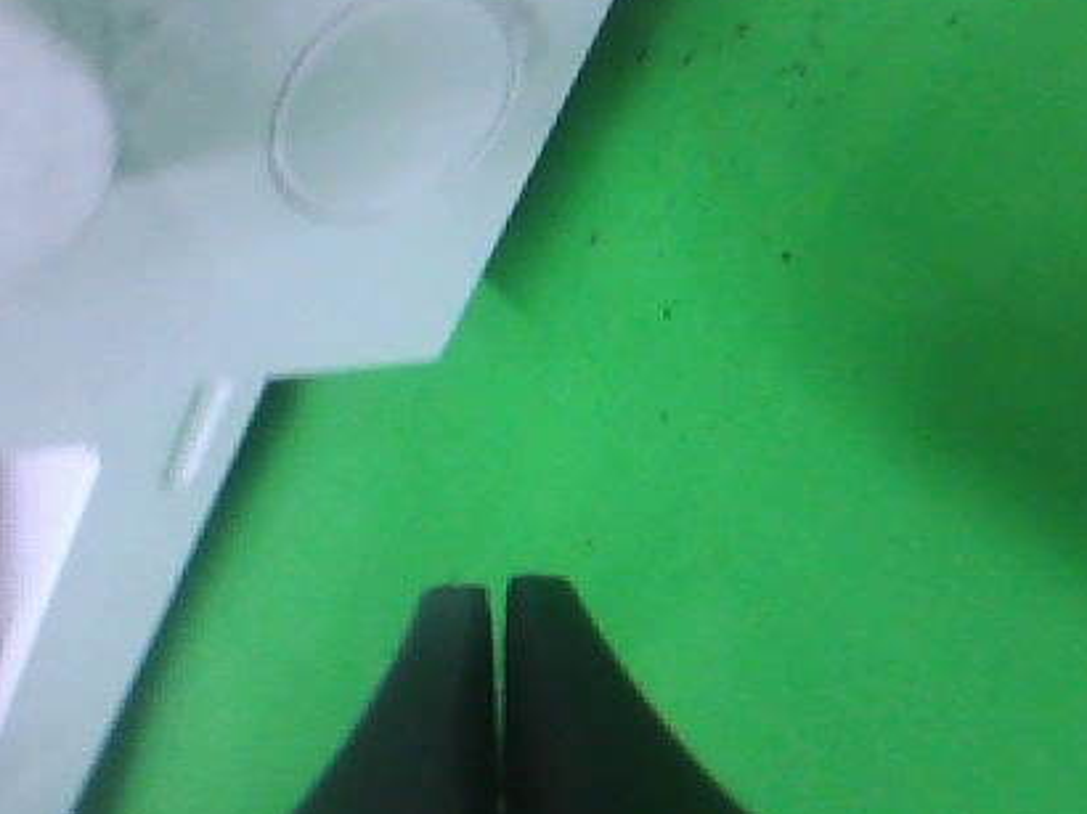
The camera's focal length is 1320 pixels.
Along the viewing direction, how far away is the round button at pixel column 396, row 99?
(A) 9 cm (B) 30 cm (C) 5 cm (D) 16 cm

D

For the round button at pixel column 396, row 99, is its width over 1 cm?
(A) No (B) Yes

B

